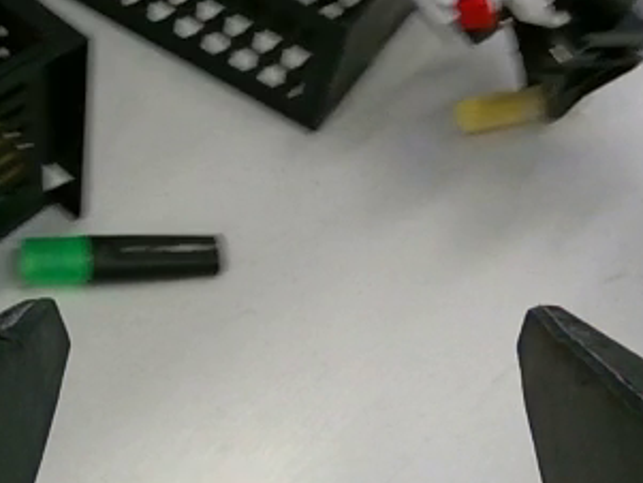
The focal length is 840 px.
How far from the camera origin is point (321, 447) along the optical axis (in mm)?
415

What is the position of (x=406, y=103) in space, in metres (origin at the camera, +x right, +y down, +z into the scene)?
(0.059, -0.095, 0.580)

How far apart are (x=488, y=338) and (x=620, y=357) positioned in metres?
0.371

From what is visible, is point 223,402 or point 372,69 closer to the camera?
point 223,402

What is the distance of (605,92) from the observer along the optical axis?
25.21 inches

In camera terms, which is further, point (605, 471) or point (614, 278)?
point (614, 278)

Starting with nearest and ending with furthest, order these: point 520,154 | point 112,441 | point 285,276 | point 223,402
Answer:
point 112,441 → point 223,402 → point 285,276 → point 520,154

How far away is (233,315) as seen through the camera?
448 mm

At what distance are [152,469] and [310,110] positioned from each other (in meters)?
0.245

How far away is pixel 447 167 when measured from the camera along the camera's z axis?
551mm

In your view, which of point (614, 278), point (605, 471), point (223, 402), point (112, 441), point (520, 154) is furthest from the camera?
point (520, 154)

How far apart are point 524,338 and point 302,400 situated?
0.953 feet

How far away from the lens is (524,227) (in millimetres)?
537

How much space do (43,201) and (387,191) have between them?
0.678 feet

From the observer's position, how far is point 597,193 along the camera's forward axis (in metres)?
0.571

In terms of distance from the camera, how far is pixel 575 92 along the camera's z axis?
0.551 m

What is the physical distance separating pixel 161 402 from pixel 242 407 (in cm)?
4.0

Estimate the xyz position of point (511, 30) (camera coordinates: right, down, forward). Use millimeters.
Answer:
(110, -122, 485)

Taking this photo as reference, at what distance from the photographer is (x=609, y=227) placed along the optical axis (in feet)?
1.822

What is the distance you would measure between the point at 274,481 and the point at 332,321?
0.319 ft

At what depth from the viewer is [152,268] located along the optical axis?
1.443 ft

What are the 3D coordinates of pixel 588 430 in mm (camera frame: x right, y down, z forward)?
(36, 25, 113)

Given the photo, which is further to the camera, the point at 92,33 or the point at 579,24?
the point at 92,33
